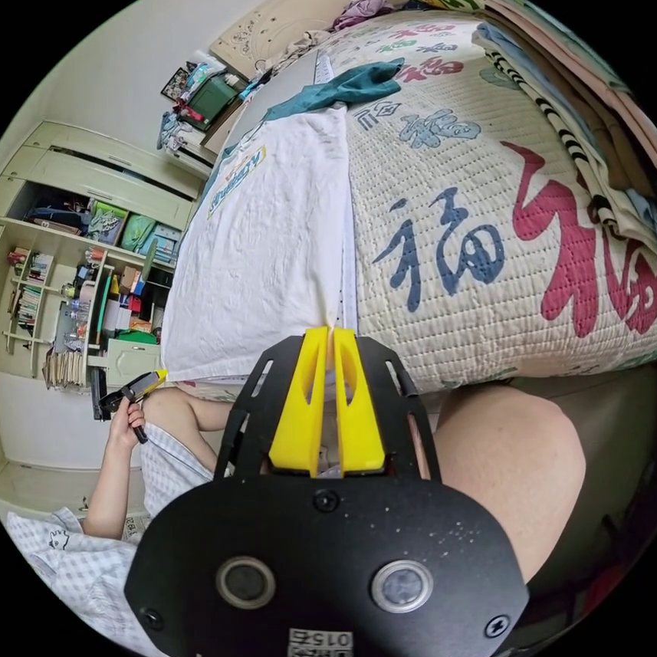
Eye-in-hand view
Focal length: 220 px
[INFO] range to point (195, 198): 216.0cm
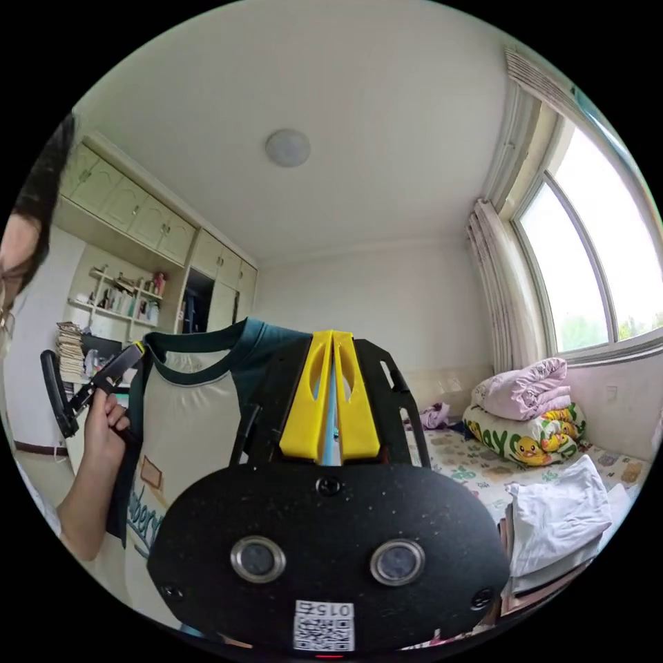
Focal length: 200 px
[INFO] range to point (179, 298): 191.0cm
